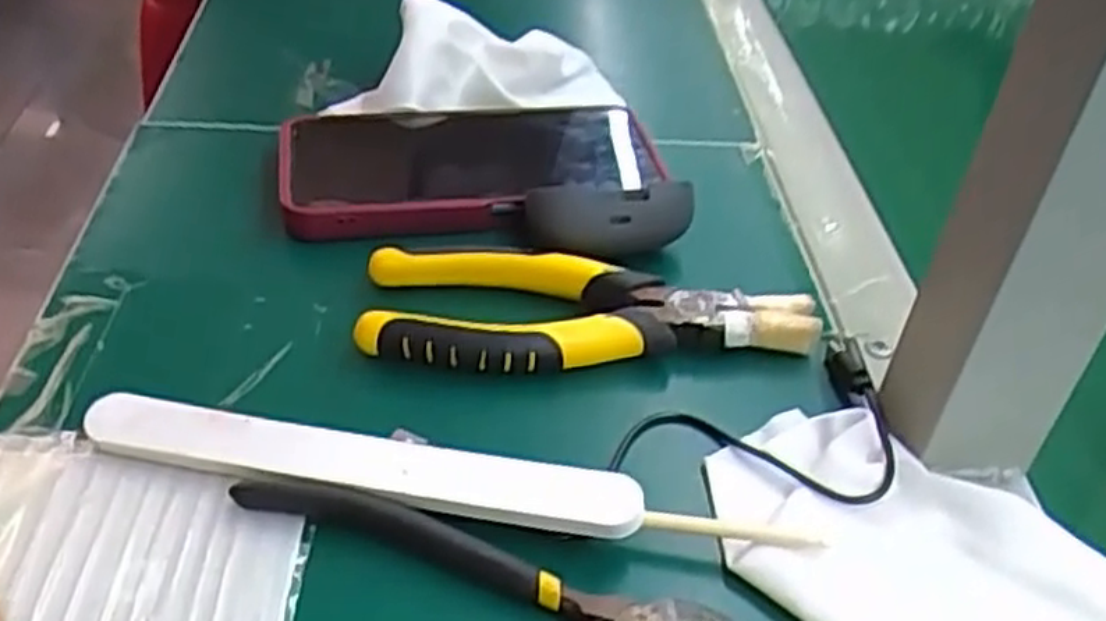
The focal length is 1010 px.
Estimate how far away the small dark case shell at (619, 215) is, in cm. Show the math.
Edges: (522, 224), (692, 218)
Real span across the view ≈ 7.0 cm
Apparent span = √((692 - 522)² + (224 - 218)²) = 170 px
Distance = focal length · real span / apparent span = 1010 · 7.0 / 170 = 41.6 cm
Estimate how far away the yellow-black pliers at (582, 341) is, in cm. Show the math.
Edges: (360, 315), (822, 335)
Real span across the view ≈ 17.2 cm
Apparent span = √((822 - 360)² + (335 - 315)²) = 462 px
Distance = focal length · real span / apparent span = 1010 · 17.2 / 462 = 37.6 cm
